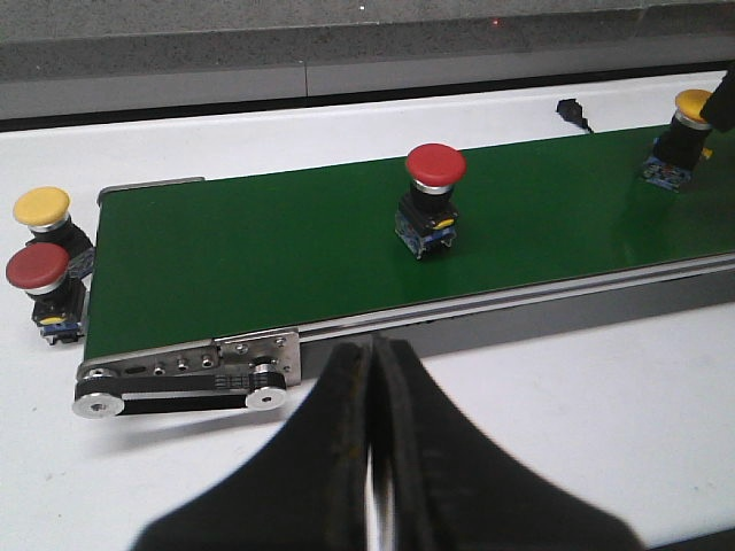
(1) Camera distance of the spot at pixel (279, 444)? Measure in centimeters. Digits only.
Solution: 7.8
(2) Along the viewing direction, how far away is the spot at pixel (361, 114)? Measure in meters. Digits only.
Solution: 0.627
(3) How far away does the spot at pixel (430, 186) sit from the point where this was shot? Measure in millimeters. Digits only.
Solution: 353
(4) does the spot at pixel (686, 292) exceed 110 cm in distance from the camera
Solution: No
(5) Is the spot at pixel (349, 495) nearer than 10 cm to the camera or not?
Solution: Yes
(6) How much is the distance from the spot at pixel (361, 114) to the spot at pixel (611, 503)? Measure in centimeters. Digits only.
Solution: 44.1
